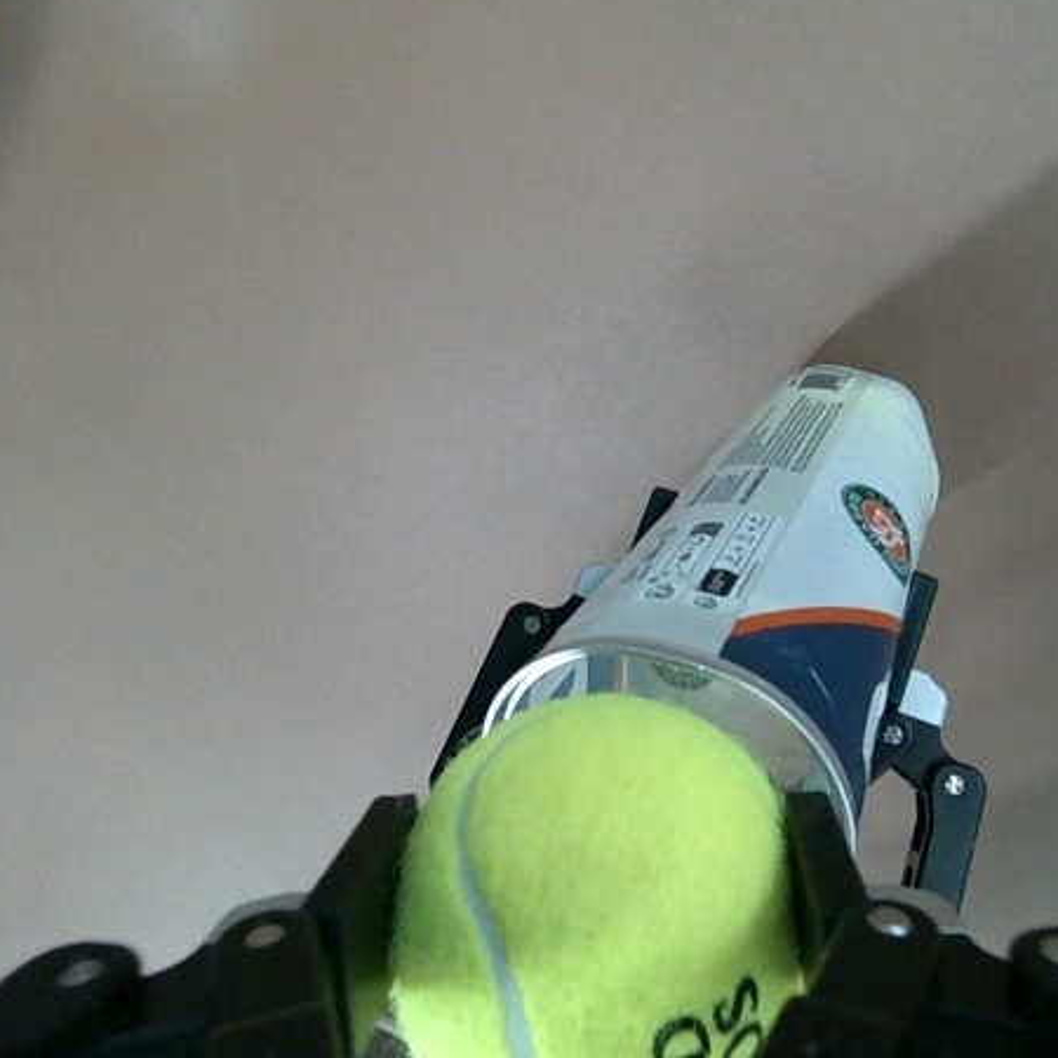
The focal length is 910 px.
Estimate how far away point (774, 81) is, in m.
0.292
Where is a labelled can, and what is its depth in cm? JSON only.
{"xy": [753, 612], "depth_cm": 14.9}
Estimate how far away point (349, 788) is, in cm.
49.5
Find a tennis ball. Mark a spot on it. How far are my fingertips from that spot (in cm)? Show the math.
Where the fingertips would meet: pixel (601, 828), depth ≈ 16.4 cm
Tennis ball: pixel (596, 904), depth ≈ 11.8 cm
Ahead = object depth - fingertip depth = 11.8 - 16.4 = -4.6 cm
Right of the fingertips ≈ 0.2 cm
Down from the fingertips ≈ -0.7 cm
Distance = √(ahead² + right² + down²) = √((-4.6)² + 0.2² + (-0.7)²) = 4.7 cm
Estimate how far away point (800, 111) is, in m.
0.293
